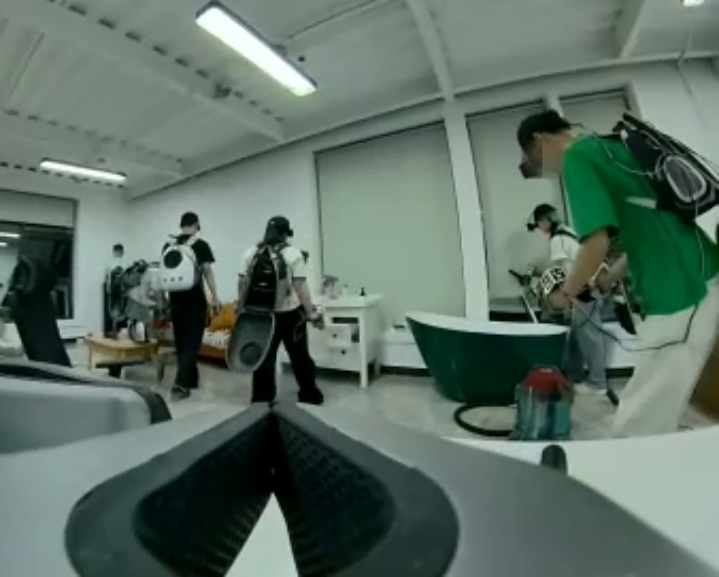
So how far is the point at (205, 47) from the green tub at (494, 341)?

Approx. 3.22m

Estimate the depth separation of the point at (205, 126) relative to the point at (184, 407).

Approx. 0.85m

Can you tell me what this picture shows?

Several people wearing caps or headgear, some with backpacks, stand around a white room with a bathtub, furniture and a vacuum-like machine, seen from behind a gripper.

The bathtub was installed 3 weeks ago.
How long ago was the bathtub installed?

3 weeks ago

Depth reading at the green tub at (494, 341)?

Approx. 2.45m

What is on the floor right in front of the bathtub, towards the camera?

A red and teal machine that looks like a vacuum is in front of the bathtub.

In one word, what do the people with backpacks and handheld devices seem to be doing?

Recording

